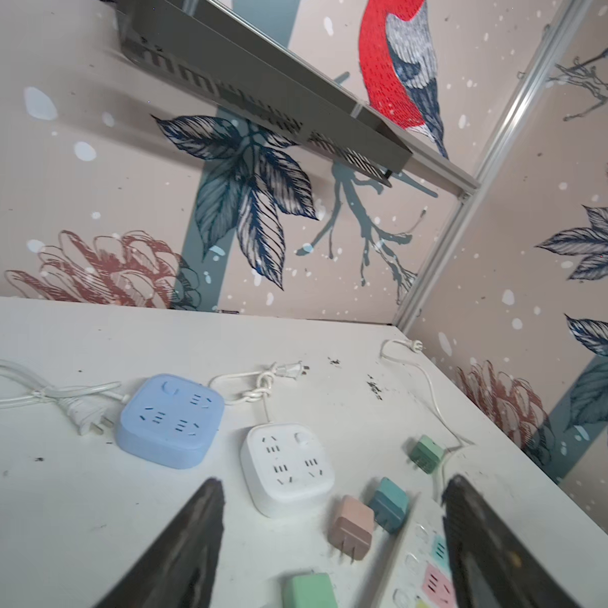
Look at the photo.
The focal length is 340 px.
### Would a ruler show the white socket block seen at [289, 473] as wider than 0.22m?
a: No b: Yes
a

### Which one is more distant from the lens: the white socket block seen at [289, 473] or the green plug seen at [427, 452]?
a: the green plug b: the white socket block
a

